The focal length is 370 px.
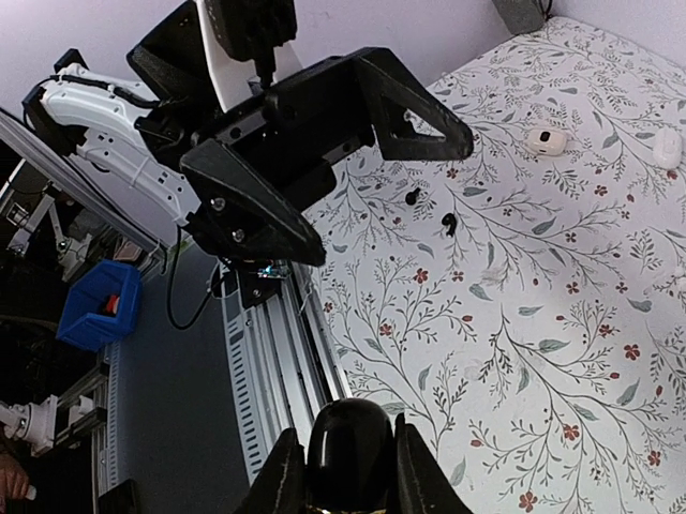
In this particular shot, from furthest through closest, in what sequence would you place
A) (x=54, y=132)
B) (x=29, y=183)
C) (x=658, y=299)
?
(x=29, y=183)
(x=54, y=132)
(x=658, y=299)

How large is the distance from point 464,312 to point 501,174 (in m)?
0.199

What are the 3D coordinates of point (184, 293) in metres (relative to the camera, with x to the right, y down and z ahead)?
(-0.308, 0.075, 0.660)

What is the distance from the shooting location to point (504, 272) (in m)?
0.379

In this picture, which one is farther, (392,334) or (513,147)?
(513,147)

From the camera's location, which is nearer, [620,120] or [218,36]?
[218,36]

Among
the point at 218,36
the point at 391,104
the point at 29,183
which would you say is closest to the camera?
the point at 218,36

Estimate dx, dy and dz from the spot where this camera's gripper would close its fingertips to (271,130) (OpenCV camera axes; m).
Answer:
(-0.038, -0.116, 0.083)

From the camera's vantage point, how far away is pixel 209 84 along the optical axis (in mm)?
209

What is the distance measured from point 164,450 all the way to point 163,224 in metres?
0.477

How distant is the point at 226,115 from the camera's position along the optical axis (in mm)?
172

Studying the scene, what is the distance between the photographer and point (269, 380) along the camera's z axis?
1.493 feet

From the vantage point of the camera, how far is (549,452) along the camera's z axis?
261 mm

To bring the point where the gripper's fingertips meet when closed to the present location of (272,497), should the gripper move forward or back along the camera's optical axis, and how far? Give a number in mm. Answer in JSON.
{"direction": "back", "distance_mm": 34}

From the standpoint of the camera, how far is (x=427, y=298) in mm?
412

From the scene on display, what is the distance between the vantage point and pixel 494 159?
46.8 cm

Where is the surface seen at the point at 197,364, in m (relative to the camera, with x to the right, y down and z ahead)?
(-0.237, 0.176, 0.540)

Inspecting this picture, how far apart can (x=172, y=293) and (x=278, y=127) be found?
620 mm

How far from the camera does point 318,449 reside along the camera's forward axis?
7.7cm

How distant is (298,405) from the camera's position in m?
0.417

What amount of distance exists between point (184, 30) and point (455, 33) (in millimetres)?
648

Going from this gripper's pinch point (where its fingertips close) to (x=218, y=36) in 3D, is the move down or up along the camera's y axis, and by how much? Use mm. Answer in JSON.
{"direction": "up", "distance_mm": 148}

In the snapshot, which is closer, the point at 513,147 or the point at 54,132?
the point at 54,132

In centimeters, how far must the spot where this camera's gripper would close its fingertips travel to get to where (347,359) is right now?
33.4

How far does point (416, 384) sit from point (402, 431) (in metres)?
0.302

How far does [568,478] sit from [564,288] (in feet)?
0.623

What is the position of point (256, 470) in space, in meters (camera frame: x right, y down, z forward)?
(-0.108, 0.266, 0.390)
